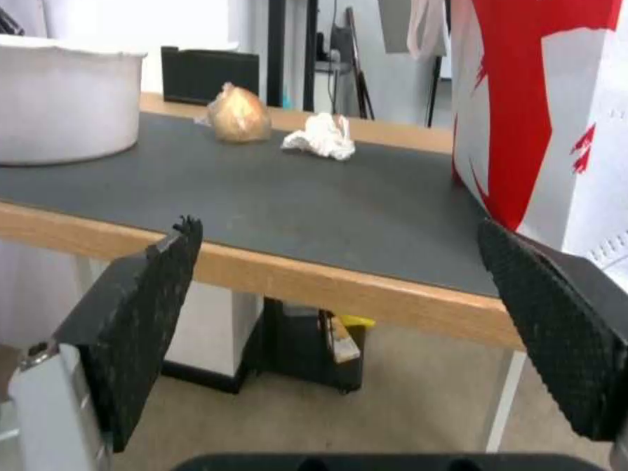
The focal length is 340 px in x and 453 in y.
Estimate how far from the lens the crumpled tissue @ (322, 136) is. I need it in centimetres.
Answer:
49.6 centimetres
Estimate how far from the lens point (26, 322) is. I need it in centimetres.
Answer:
127.6 centimetres
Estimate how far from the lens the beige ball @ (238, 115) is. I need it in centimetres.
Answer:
51.3 centimetres
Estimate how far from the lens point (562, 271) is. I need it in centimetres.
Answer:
9.0 centimetres
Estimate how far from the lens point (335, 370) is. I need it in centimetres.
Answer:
129.0 centimetres
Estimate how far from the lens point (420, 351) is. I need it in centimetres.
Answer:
149.5 centimetres
